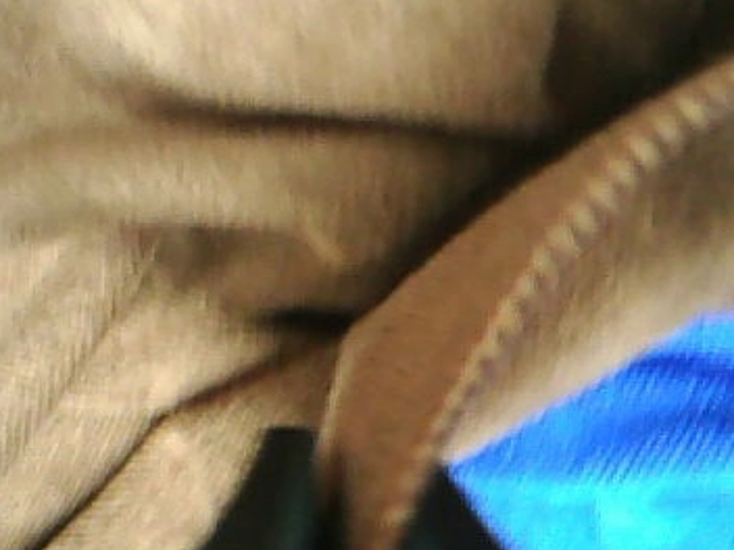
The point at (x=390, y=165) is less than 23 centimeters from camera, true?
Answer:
Yes
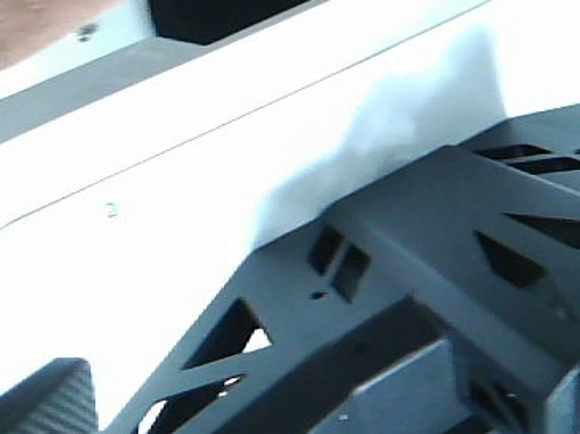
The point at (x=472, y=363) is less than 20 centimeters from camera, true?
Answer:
Yes
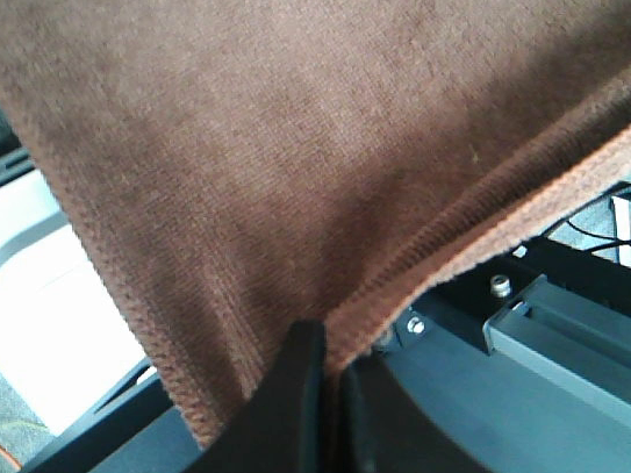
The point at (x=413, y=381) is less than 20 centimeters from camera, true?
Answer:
No
